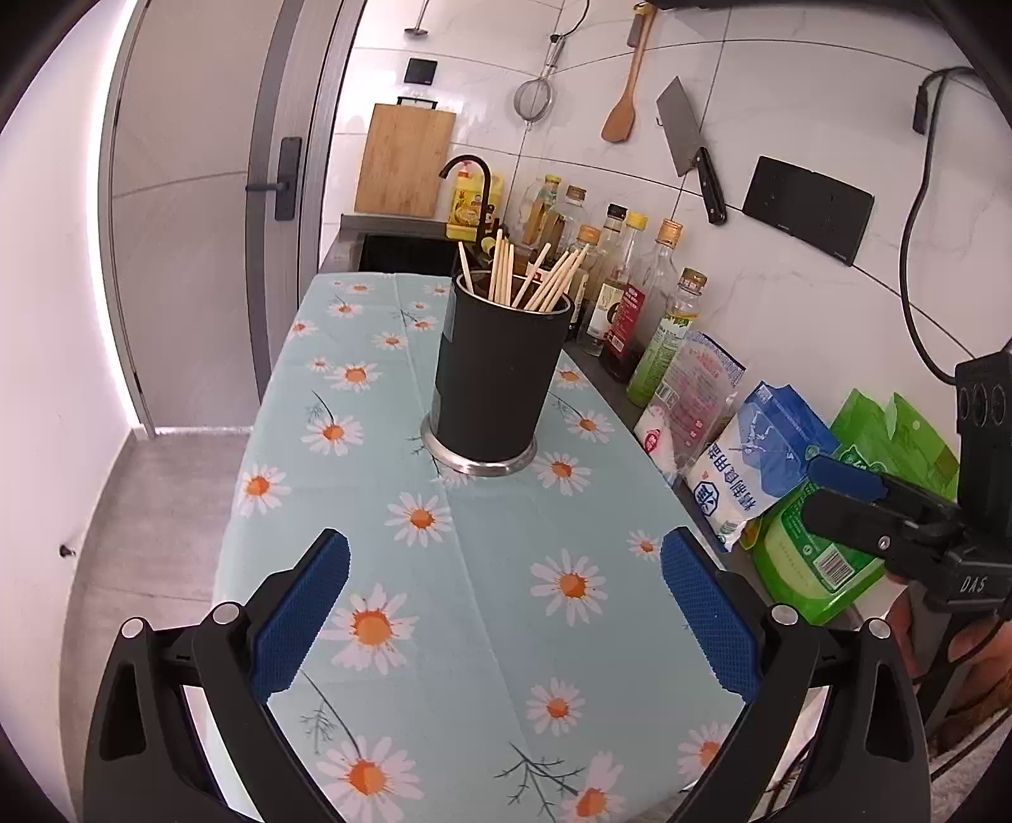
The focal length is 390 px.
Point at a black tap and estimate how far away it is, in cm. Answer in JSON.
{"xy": [479, 232], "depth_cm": 107.2}
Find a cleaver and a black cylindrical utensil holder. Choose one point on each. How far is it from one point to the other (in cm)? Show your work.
Cleaver: at (680, 124), depth ≈ 43.6 cm
Black cylindrical utensil holder: at (497, 352), depth ≈ 29.9 cm
Gap across the image ≈ 50.0 cm
Depth gap = 43.6 − 29.9 = 13.7 cm
Straight-line distance = √(gap across the image² + depth gap²) = √(50.0² + 13.7²) = 51.8 cm
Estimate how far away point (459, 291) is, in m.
0.29
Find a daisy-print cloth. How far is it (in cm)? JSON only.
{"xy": [504, 647], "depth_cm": 23.8}
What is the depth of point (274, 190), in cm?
88.9
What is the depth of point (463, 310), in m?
0.29
